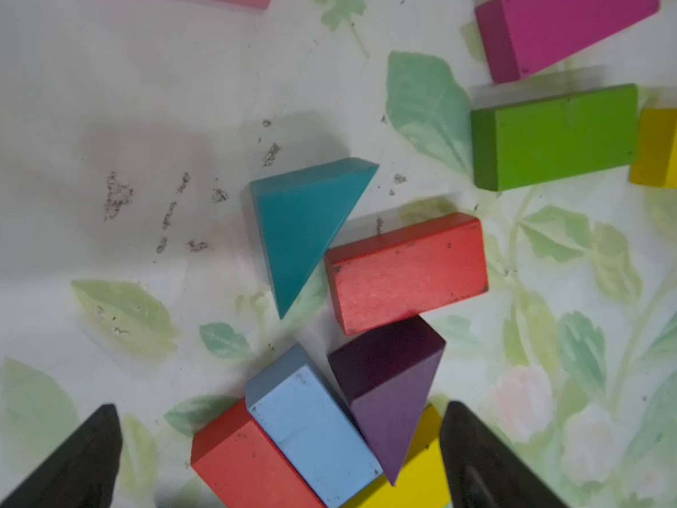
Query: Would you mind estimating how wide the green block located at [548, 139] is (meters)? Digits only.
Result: 0.029
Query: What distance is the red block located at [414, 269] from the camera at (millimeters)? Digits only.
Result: 147
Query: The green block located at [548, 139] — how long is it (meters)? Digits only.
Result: 0.063
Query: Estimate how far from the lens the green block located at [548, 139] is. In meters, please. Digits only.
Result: 0.146
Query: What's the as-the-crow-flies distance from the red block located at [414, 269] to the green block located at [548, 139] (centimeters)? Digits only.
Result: 6.8
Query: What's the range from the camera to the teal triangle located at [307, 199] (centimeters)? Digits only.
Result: 12.5
